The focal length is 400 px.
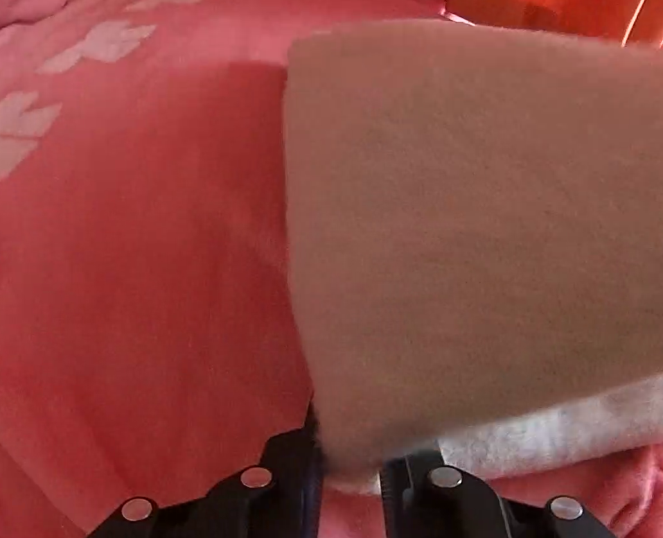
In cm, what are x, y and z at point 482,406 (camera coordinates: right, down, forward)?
(3.6, 3.2, 8.6)

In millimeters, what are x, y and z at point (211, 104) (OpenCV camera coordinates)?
(-79, -109, 238)

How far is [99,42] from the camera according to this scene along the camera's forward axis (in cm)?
28.2

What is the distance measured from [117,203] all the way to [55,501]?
0.461 feet

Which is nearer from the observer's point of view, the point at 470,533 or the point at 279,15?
the point at 470,533

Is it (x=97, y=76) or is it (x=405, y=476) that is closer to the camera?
(x=405, y=476)

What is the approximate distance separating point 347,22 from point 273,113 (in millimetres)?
210

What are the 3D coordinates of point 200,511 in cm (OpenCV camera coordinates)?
(-2.6, 4.6, 6.3)

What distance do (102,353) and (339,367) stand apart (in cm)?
10.2

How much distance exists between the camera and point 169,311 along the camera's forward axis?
0.502 ft

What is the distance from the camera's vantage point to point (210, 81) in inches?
10.03

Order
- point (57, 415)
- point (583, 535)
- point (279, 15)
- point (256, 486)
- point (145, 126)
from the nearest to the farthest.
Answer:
point (583, 535) < point (256, 486) < point (57, 415) < point (145, 126) < point (279, 15)

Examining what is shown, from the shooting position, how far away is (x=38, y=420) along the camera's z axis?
0.115 m

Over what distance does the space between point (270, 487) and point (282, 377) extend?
0.247 feet

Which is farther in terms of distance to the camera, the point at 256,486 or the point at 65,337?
the point at 65,337

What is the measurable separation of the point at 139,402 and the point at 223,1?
1.380 feet

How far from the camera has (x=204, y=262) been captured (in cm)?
16.9

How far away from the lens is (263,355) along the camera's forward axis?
0.150 metres

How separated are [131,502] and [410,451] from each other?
66 millimetres

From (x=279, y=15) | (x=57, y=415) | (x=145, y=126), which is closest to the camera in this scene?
(x=57, y=415)

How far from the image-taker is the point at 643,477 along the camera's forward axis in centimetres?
12.4

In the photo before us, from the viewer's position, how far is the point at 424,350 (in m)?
0.092

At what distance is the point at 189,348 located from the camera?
14.6cm
